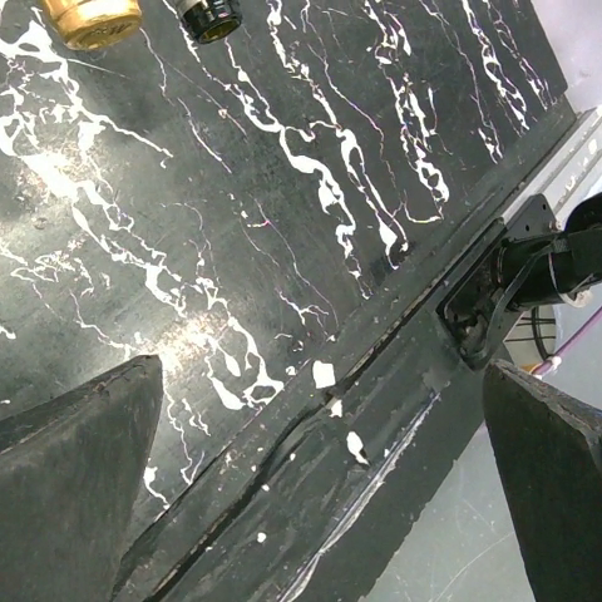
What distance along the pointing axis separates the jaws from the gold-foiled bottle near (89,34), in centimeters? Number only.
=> 9.5
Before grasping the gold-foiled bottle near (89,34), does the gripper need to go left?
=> yes
